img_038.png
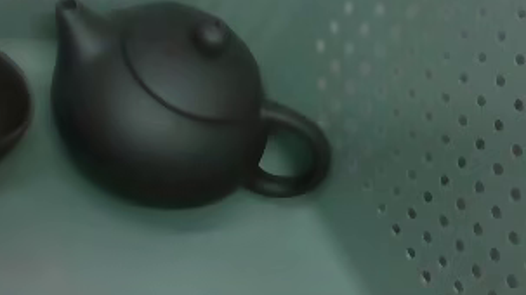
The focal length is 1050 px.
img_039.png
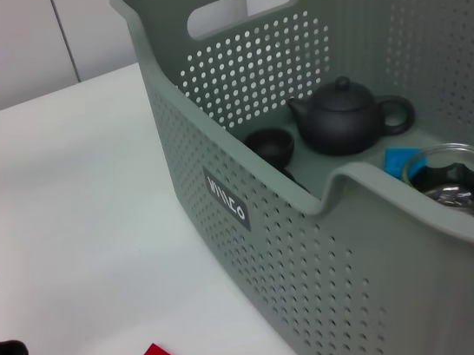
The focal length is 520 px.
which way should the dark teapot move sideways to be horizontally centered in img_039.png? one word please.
left
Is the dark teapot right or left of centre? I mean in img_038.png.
left
